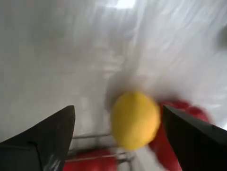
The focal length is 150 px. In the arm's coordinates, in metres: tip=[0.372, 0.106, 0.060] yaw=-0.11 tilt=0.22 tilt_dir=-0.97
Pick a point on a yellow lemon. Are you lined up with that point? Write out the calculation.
Yellow lemon: at (134, 120)
Going straight down, the gripper lands at: (103, 72)
Gap right in the picture ≈ 0.026 m
Gap up in the picture ≈ -0.035 m
Picture right, in the arm's axes = (cos(yaw), sin(yaw)) = (cos(-0.11), sin(-0.11)) = (0.994, -0.110)
Picture up, in the arm's axes = (-sin(yaw), cos(yaw)) = (0.110, 0.994)
Move = gap right × picture right + gap up × picture up = 0.026 × (0.994, -0.110) + (-0.035) × (0.110, 0.994) = (0.022, -0.038) m
Goal = tip + move = (0.372, 0.106) + (0.022, -0.038) = (0.394, 0.068) m
Length of the move = √(0.022² + (-0.038)²) = 0.044 m
Lined up (within 0.02 m)? 0.044 ≥ 0.02, so no
